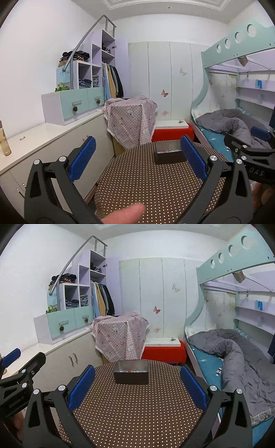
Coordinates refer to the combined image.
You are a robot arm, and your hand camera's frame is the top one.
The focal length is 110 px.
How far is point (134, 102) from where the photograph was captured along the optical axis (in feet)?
4.242

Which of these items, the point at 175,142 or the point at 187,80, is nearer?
the point at 175,142

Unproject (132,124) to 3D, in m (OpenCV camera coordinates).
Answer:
(-0.060, 0.205, 1.208)

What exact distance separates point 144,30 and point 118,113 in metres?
1.608

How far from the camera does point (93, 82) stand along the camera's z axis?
48.30 inches

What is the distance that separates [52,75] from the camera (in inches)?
34.21

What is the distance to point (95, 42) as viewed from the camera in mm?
1236

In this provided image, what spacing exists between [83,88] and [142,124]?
29.38 inches

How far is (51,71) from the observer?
85.5 centimetres

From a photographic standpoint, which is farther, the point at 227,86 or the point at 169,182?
the point at 227,86

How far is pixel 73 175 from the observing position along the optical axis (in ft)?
0.190

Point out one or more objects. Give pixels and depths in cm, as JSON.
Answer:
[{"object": "tray", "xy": [169, 156], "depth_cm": 38.8}]

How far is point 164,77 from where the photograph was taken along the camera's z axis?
174.7 cm

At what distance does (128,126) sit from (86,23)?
1.799m

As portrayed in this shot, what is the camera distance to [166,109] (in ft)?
6.056

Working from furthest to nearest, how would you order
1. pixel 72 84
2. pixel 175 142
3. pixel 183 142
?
pixel 72 84 > pixel 175 142 > pixel 183 142

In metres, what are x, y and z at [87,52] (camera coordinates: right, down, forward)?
(-0.599, -0.639, 1.048)

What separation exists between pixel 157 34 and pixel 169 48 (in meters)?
0.358
